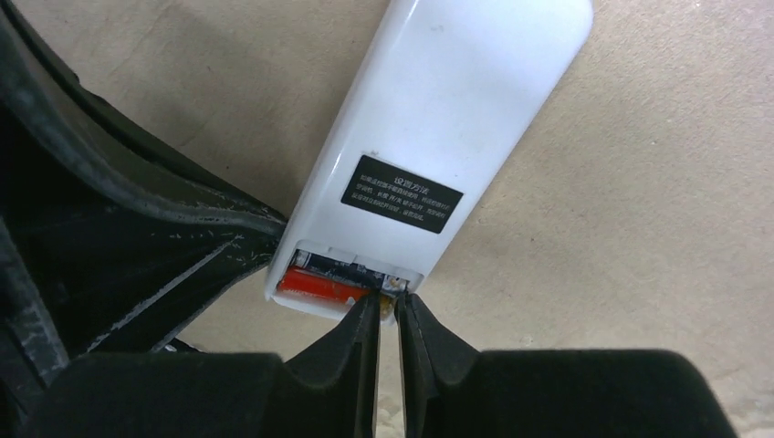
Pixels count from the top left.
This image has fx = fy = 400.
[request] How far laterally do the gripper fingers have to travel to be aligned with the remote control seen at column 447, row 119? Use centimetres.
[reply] From here, 1.8 centimetres to the right.
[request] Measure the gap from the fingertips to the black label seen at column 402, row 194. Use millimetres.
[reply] approx 41 millimetres
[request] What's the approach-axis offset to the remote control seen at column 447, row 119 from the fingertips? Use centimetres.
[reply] 2.0 centimetres forward.
